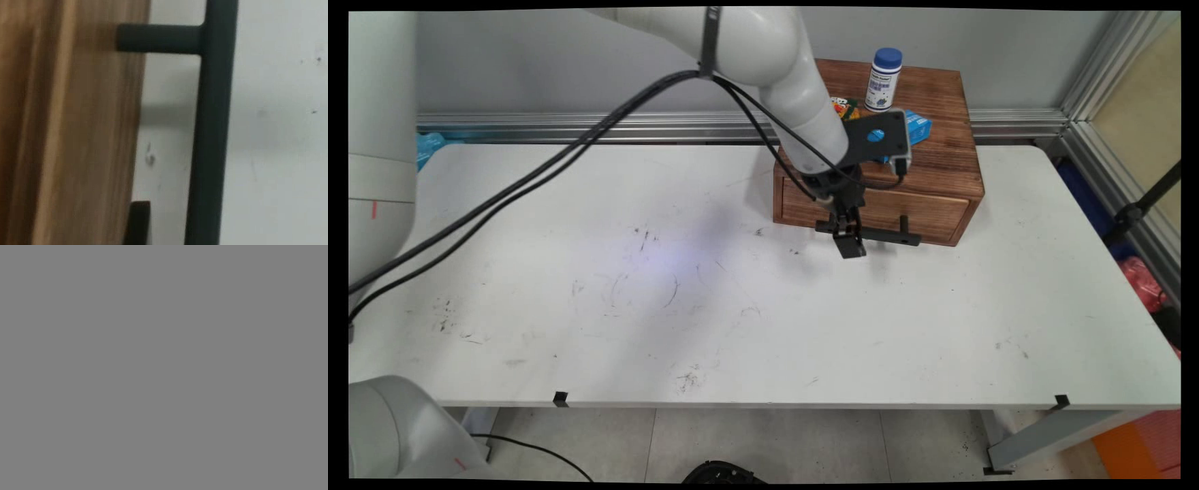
Query: Pixel <154, 181> is further than pixel <68, 130> by how much?
Result: About 0.114 m
Query: Let me know the depth of the handle at <211, 131>.
Result: About 0.225 m
Query: Camera distance of pixel <110, 88>?
Result: About 0.243 m
Query: What's the z-distance of pixel <91, 132> from the camera?
Result: About 0.220 m
